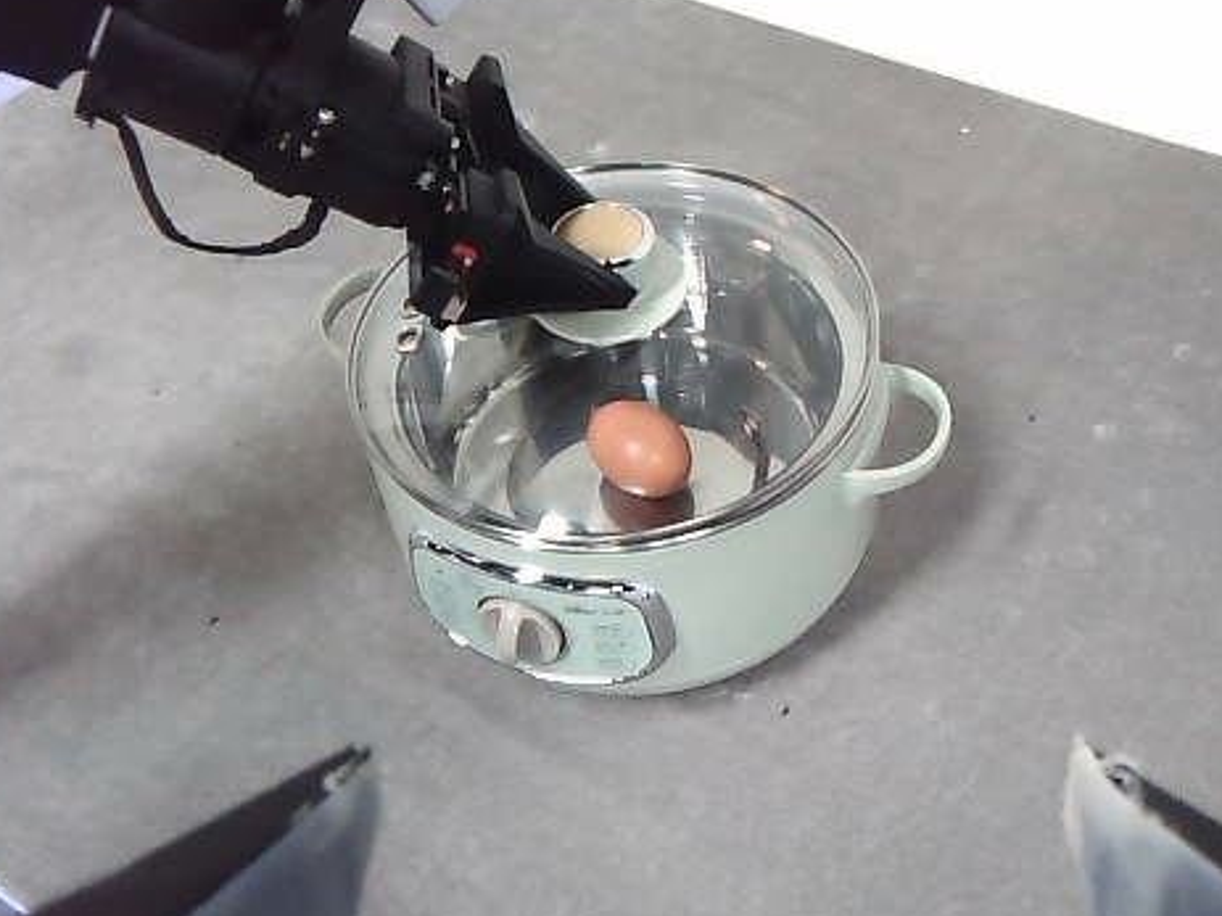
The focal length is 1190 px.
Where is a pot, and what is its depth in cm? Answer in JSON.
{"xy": [587, 584], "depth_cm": 48.6}
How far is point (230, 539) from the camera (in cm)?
64.2
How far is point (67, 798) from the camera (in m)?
0.556
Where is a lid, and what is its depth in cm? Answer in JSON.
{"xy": [758, 360], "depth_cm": 61.2}
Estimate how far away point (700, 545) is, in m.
0.478
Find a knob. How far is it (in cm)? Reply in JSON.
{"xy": [523, 632], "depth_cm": 50.1}
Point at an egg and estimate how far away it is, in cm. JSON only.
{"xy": [640, 447], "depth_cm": 56.2}
